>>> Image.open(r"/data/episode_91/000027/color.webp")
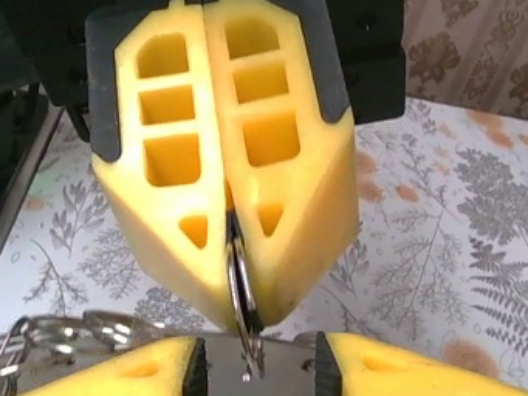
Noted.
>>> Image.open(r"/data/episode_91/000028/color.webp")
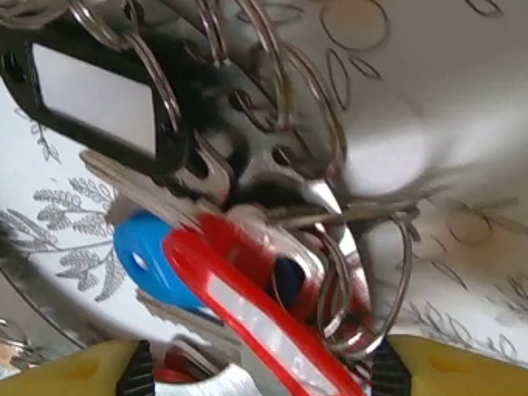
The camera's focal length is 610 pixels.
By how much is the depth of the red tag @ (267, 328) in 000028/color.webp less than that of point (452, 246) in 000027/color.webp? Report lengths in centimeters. 40.8 centimetres
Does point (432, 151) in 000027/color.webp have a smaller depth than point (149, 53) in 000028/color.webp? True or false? false
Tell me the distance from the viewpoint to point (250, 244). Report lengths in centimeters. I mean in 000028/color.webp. 10.7 centimetres
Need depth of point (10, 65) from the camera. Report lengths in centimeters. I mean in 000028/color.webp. 11.5 centimetres
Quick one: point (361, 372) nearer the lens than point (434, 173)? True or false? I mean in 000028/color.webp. false
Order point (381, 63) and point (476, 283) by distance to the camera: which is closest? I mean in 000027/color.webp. point (381, 63)
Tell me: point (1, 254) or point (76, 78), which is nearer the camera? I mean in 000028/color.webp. point (76, 78)
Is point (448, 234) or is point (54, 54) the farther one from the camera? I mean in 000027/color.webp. point (448, 234)
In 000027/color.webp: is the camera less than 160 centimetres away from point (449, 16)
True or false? true
